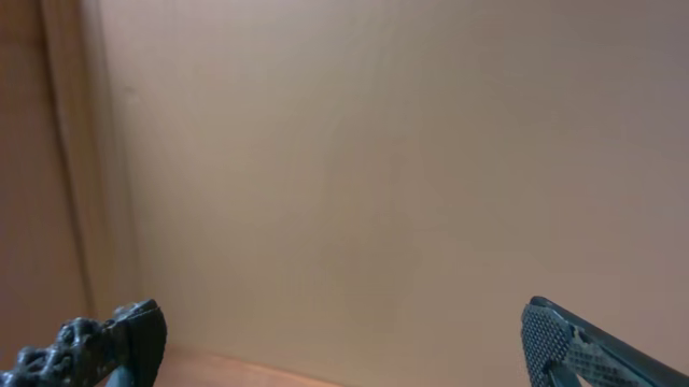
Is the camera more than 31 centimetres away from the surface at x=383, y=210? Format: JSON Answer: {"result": true}
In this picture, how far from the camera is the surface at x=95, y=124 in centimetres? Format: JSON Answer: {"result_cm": 62.9}
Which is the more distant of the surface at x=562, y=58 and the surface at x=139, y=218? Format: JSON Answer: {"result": "surface at x=139, y=218"}
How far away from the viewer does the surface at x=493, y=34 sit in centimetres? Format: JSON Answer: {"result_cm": 46.6}
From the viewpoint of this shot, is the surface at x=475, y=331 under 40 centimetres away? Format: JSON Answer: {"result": false}
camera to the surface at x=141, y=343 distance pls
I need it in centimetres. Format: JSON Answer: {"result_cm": 8.2}
